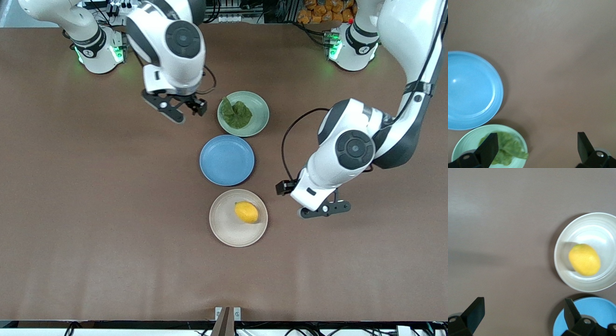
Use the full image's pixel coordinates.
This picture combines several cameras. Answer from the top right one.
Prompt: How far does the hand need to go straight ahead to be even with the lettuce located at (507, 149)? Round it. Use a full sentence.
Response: Moving straight along its axis, the tool tip reaches the level of the lettuce located at (507, 149) after 20cm.

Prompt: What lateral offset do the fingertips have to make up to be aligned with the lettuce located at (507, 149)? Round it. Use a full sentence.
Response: The sideways correction needed to align the end effector with the lettuce located at (507, 149) is 10cm to the left.

